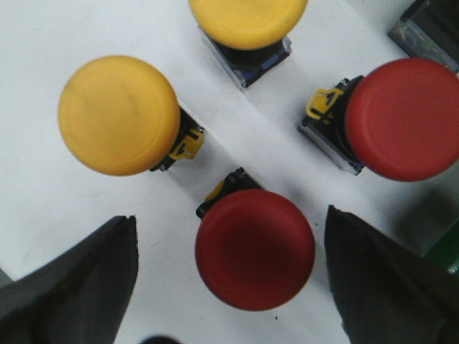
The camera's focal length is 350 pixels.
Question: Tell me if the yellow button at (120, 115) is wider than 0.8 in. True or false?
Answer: true

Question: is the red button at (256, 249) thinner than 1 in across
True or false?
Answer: false

